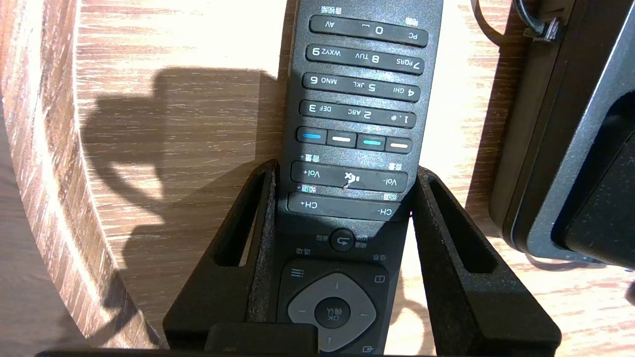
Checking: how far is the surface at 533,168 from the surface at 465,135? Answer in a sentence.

I get 31 millimetres.

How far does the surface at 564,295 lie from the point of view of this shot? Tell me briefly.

About 197 millimetres from the camera.

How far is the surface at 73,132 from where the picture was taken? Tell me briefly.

123 millimetres, roughly.

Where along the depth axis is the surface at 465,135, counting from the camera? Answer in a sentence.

That's 150 millimetres.

